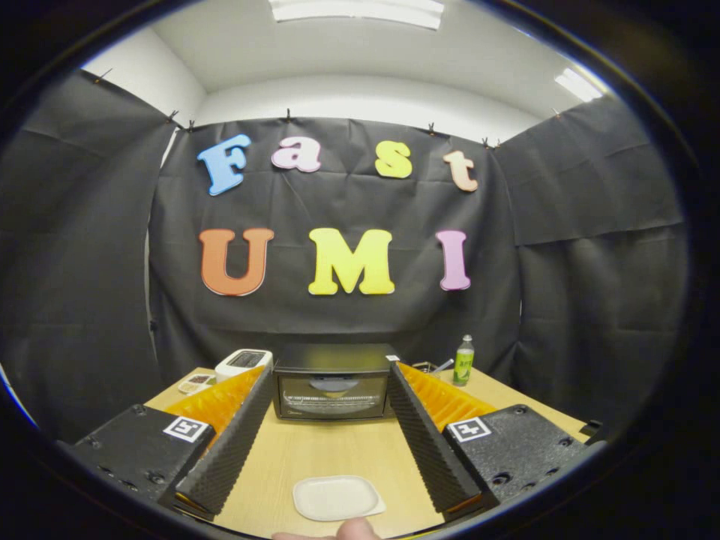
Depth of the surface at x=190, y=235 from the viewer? 31.0 inches
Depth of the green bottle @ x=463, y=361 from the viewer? 26.9 inches
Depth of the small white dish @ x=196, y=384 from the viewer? 20.4 inches
